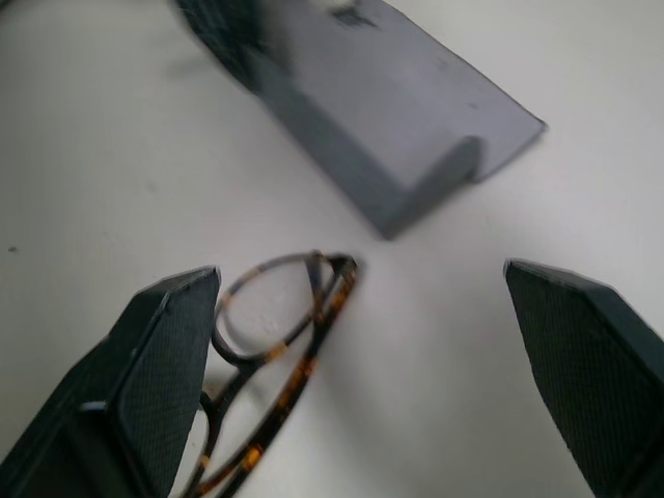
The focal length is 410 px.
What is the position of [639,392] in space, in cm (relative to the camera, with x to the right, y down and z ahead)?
(4.6, 2.1, 5.9)

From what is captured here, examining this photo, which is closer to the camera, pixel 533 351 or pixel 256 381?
pixel 533 351

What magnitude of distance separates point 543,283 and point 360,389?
0.284 feet

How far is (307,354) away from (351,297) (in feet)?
0.10

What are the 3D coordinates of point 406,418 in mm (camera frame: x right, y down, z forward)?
(28, 60, 143)

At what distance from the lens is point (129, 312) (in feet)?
0.23

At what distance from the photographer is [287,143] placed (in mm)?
214

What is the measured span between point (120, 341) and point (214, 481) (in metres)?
0.10

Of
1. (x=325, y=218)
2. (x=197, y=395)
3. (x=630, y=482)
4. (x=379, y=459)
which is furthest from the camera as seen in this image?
(x=325, y=218)

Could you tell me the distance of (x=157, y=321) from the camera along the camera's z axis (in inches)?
2.65

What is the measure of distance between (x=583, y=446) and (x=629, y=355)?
0.02m

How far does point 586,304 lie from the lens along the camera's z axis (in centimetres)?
7.0

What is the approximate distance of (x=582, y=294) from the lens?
0.07 metres

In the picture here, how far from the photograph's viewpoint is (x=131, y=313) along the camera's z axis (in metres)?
0.07

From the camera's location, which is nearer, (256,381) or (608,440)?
(608,440)

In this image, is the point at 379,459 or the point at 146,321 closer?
the point at 146,321

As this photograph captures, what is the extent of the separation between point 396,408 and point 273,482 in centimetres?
4.9

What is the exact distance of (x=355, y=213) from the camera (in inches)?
7.57

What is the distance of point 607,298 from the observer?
70mm

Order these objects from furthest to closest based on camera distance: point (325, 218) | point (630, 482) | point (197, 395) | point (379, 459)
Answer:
1. point (325, 218)
2. point (379, 459)
3. point (197, 395)
4. point (630, 482)

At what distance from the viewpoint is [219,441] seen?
142mm

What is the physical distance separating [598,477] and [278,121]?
199 millimetres

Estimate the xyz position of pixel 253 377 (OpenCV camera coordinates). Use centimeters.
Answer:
(-2.8, 4.9, 15.4)
